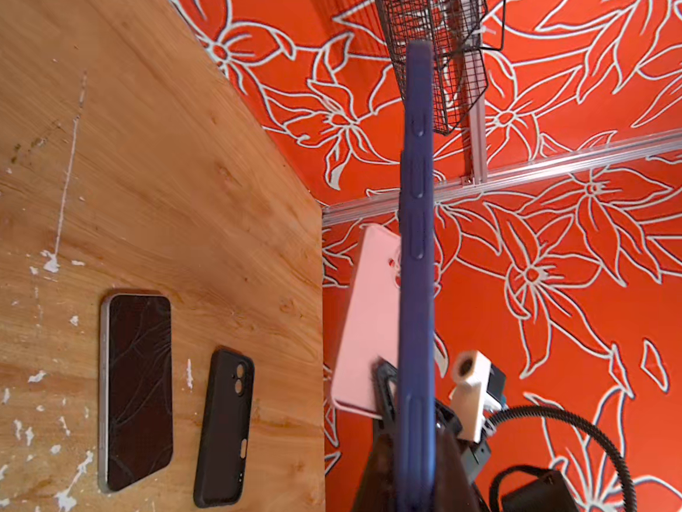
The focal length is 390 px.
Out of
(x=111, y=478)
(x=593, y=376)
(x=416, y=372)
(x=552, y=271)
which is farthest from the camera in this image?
(x=552, y=271)

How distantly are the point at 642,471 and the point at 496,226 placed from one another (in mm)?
502

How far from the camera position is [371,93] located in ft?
2.300

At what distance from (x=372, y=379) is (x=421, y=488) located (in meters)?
0.286

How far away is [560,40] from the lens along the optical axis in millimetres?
589

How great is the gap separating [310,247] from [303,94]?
293 millimetres

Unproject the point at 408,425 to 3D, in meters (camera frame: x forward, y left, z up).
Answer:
(0.077, -0.014, -0.030)

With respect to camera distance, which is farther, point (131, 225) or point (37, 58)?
point (131, 225)

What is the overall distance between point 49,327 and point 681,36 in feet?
3.009

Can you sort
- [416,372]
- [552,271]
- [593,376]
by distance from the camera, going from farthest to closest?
[552,271]
[593,376]
[416,372]

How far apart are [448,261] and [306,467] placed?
47.7cm

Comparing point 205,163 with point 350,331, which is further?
point 205,163

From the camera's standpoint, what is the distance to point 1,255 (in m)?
0.310

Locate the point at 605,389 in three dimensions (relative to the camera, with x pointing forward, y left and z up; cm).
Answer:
(67.6, -49.2, -23.3)

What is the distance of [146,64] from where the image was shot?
472 millimetres

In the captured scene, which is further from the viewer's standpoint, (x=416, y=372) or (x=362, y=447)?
(x=362, y=447)

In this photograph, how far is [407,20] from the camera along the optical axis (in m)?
0.551

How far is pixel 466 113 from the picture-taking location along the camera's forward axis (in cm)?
71.3

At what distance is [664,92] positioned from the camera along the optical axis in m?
0.677

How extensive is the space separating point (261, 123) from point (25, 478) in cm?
59.0

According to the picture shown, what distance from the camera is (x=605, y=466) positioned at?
0.639 m

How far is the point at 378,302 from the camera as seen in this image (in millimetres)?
383

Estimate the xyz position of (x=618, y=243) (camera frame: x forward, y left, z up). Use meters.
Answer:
(0.755, -0.593, 0.024)
